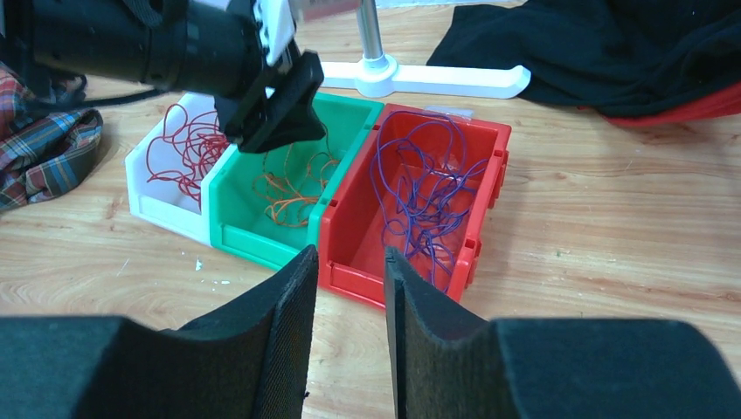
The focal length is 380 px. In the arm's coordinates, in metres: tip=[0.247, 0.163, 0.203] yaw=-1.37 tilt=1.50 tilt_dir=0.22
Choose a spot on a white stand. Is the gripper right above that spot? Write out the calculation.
White stand: pixel (377, 74)
Going straight down, the gripper lands at: (404, 369)
Gap right in the image ≈ -0.012 m
Gap up in the image ≈ 0.341 m
Image right, in the arm's axes = (cos(yaw), sin(yaw)) = (cos(-1.37), sin(-1.37)) = (0.199, -0.980)
Image up, in the arm's axes = (-sin(yaw), cos(yaw)) = (0.980, 0.199)
Move = gap right × image right + gap up × image up = -0.012 × (0.199, -0.980) + 0.341 × (0.980, 0.199) = (0.332, 0.080) m
New position = tip + move = (0.247, 0.163) + (0.332, 0.080) = (0.579, 0.243) m
Length of the move = √(0.332² + 0.080²) = 0.342 m
Lined up (within 0.02 m)? 0.342 ≥ 0.02, so no
